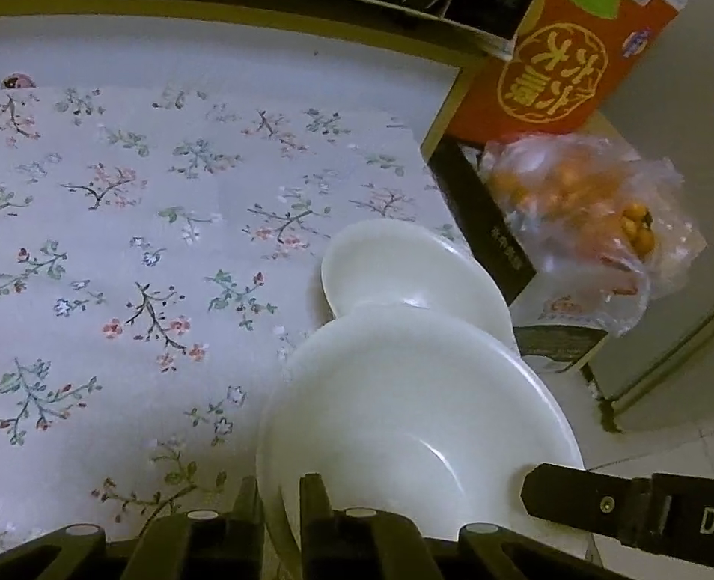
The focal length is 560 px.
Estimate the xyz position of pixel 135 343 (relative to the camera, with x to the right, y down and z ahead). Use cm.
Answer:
(-10.9, 2.5, 25.9)

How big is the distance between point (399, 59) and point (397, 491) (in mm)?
404

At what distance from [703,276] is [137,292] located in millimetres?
695

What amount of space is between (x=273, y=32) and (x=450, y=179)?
0.368 meters

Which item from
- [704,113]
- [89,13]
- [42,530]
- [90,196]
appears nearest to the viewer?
[42,530]

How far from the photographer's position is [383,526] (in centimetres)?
9.6

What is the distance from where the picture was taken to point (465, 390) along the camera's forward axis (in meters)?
0.194

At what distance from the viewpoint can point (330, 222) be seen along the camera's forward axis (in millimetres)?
375

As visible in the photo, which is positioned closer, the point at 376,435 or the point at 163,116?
the point at 376,435

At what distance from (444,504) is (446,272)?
0.177 meters

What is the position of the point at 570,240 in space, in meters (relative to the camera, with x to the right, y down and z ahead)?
(0.239, -0.059, 0.588)

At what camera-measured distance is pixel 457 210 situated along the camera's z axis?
0.713 metres

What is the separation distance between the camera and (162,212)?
32.2 centimetres

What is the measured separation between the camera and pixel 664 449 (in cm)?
84.2

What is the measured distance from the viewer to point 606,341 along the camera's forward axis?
0.806m

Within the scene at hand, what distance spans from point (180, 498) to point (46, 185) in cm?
21.5

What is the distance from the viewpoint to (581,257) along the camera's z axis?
0.572 m

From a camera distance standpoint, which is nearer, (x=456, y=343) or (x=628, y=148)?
(x=456, y=343)

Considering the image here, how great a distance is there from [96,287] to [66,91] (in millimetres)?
196

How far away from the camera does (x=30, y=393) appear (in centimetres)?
22.0

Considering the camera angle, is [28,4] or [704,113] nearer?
[28,4]

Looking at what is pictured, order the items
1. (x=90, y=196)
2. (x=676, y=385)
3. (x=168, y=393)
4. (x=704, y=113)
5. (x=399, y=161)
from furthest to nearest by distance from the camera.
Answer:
1. (x=676, y=385)
2. (x=704, y=113)
3. (x=399, y=161)
4. (x=90, y=196)
5. (x=168, y=393)

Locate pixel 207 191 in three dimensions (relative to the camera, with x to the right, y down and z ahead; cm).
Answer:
(-9.5, -6.6, 35.0)
